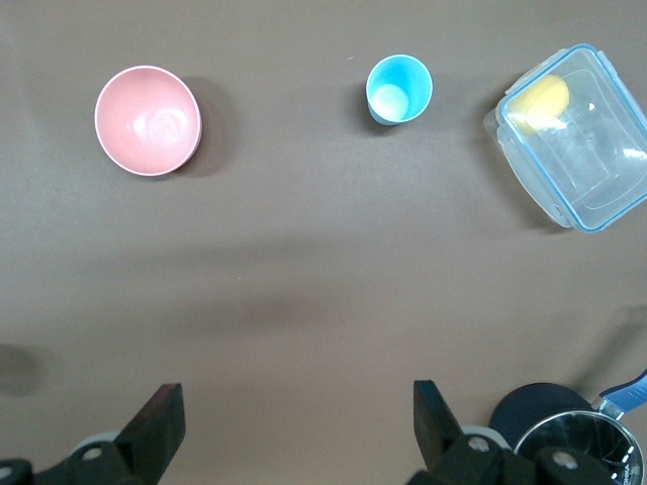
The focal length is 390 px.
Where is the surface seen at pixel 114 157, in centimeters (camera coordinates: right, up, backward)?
(-26.9, 11.1, -49.6)

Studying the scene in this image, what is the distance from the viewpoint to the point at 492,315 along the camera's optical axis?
0.56 meters

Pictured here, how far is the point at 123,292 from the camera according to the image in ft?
1.86

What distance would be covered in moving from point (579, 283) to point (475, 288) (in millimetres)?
149

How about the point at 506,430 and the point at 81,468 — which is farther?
the point at 506,430

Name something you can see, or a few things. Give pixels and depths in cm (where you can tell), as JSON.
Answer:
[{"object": "pink bowl", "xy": [148, 120], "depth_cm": 52.3}, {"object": "clear container", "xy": [575, 136]}]

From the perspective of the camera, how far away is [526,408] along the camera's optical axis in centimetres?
52.7

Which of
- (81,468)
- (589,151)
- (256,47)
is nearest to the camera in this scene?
(81,468)

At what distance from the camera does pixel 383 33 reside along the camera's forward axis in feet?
1.70

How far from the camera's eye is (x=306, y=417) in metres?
0.59

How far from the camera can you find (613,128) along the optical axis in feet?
1.54

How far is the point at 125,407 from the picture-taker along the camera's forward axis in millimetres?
591

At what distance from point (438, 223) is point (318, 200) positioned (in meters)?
0.17

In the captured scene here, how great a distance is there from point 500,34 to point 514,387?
49.8cm

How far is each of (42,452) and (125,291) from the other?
0.30 meters

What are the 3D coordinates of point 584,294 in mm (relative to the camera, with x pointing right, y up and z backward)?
(372, -73, -557)

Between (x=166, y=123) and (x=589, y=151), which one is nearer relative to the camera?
(x=589, y=151)

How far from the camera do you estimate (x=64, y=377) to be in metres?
0.59
